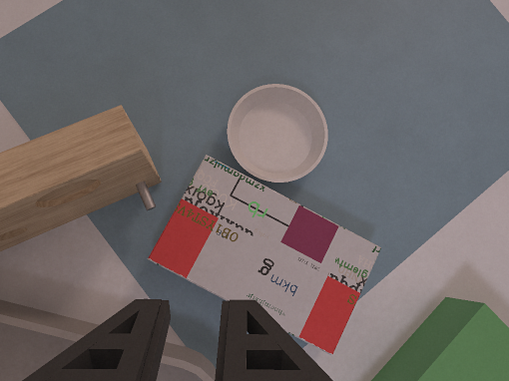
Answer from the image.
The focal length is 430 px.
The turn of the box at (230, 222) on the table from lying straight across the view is 27°.
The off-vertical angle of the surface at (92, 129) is 90°.
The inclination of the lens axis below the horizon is 79°.
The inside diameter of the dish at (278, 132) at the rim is 0.06 m.
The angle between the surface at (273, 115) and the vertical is 90°.
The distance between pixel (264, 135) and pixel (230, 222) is 0.07 m.
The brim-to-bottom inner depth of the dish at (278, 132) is 0.01 m.
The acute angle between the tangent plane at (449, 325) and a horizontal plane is 90°.
